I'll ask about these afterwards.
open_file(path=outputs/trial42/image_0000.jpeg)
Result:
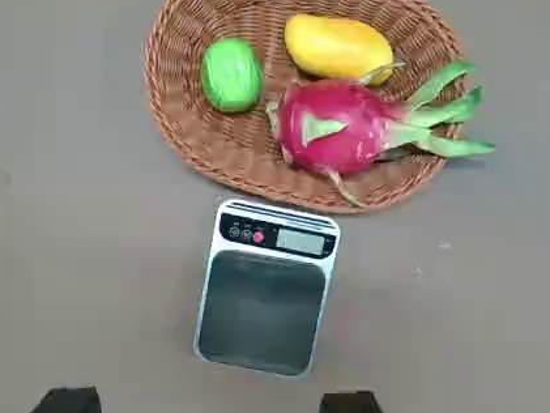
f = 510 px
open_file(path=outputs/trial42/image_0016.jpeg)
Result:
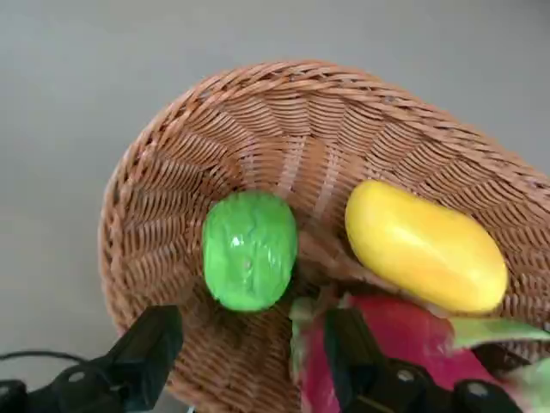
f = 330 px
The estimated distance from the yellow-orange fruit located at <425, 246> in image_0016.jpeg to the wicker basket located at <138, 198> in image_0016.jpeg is 185 mm.
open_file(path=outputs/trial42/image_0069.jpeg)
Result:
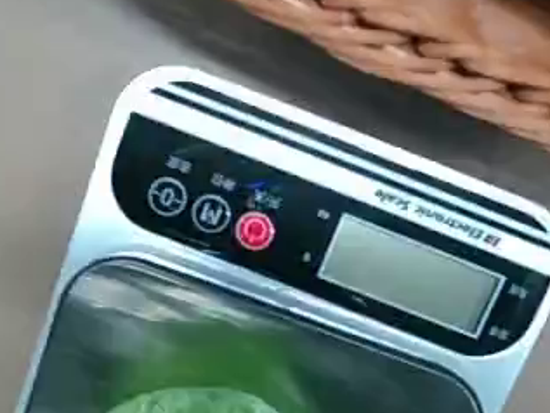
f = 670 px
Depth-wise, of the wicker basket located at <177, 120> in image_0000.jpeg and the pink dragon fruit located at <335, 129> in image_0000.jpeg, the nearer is the pink dragon fruit.
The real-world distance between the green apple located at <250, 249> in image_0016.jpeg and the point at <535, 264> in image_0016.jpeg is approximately 205 mm.
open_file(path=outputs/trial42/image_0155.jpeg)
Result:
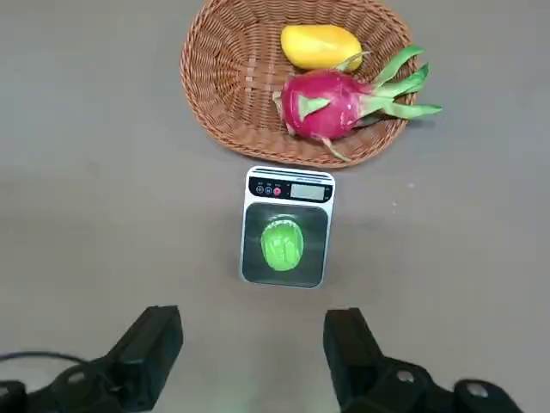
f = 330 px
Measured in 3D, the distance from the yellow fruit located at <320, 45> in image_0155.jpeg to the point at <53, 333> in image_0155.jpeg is 708 mm.
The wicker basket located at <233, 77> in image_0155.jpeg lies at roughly 537 mm from the camera.
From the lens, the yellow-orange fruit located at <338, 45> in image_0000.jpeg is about 542 mm away.
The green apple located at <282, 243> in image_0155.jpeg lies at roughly 493 mm from the camera.
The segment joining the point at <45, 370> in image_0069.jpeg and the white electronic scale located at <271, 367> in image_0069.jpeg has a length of 72 mm.
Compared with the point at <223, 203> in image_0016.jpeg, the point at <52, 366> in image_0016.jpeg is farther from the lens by 84 mm.
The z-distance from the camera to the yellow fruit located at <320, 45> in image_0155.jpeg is 468 mm.
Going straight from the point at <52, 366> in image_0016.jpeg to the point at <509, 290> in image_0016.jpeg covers 389 mm.
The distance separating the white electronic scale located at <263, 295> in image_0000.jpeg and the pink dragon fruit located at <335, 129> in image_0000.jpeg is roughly 228 mm.
